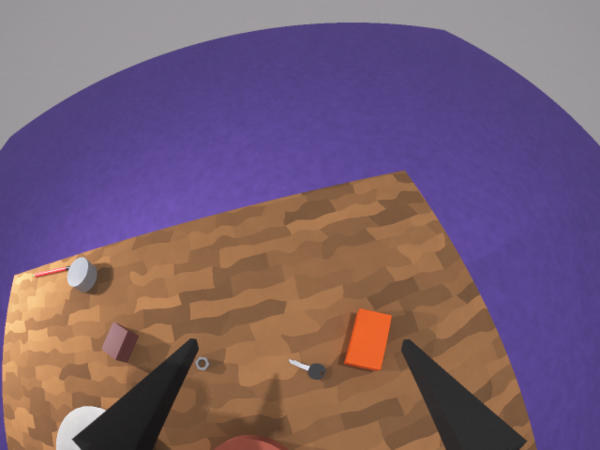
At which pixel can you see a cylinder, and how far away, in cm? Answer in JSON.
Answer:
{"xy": [82, 275], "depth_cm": 31.6}

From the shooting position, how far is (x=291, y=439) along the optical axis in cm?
22.2

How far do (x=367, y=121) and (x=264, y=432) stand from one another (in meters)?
1.735

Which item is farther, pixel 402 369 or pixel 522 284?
pixel 522 284

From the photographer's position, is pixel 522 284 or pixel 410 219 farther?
pixel 522 284

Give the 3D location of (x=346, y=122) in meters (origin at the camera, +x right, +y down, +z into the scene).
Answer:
(0.303, -0.670, 1.610)

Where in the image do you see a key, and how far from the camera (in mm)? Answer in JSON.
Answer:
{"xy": [311, 369], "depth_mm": 267}

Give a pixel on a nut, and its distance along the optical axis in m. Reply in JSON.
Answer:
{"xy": [199, 364], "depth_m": 0.270}

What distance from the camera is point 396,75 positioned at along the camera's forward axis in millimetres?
2083

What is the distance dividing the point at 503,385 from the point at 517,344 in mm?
904

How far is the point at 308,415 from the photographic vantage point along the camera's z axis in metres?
0.238

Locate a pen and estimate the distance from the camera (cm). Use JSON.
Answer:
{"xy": [52, 271], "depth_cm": 34.0}

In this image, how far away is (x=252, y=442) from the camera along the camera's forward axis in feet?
0.667

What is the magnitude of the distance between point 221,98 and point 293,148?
94.3 centimetres

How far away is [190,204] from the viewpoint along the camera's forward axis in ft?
4.160

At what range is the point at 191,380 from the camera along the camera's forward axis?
262 mm

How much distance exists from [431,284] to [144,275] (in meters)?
0.413

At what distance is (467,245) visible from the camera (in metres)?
1.060

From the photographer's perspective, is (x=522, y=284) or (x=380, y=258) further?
(x=522, y=284)

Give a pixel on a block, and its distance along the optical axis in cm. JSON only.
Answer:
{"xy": [368, 339], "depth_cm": 26.5}

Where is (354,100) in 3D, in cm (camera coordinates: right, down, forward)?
(40.8, -92.4, 177.9)

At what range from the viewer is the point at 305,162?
1.397 metres
